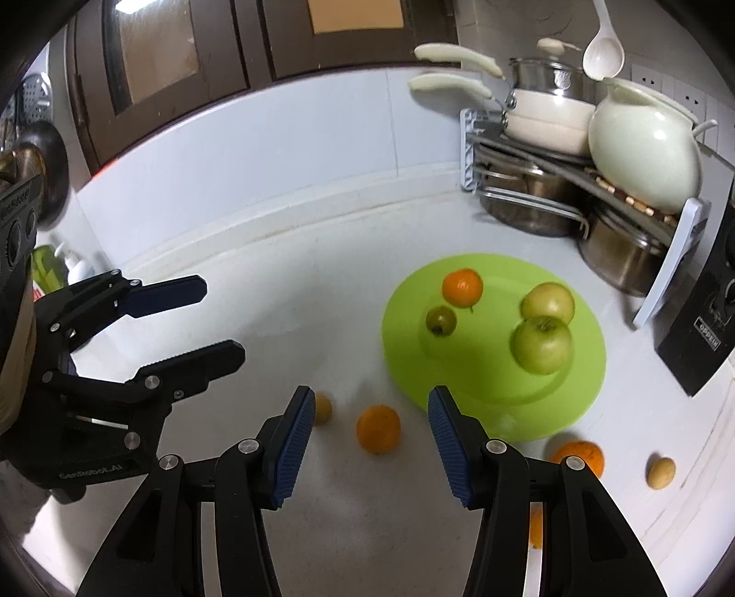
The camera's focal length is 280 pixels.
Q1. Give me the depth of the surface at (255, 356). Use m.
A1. approximately 0.273 m

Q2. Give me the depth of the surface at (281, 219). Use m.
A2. approximately 0.437 m

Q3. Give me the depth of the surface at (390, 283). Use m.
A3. approximately 0.325 m

